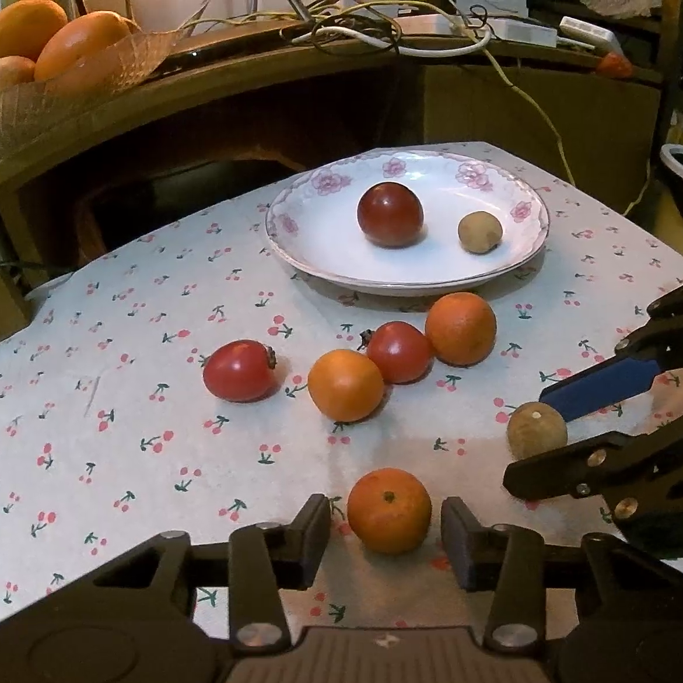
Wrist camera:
What distance separates the dark red tomato near [390, 213] from the small orange tangerine near [388, 511]?
(A) 1624 mm
(B) 780 mm
(C) 180 mm
(D) 374 mm
-> C
How wide must the gripper open to fit around the small orange tangerine near [388, 511]?
(A) 15 mm
(B) 30 mm
(C) 4 mm
(D) 8 mm
-> B
In terms of distance to the camera, which is greater: the small orange tangerine near [388, 511] or the dark red tomato near [390, 213]?
(A) the small orange tangerine
(B) the dark red tomato
-> B
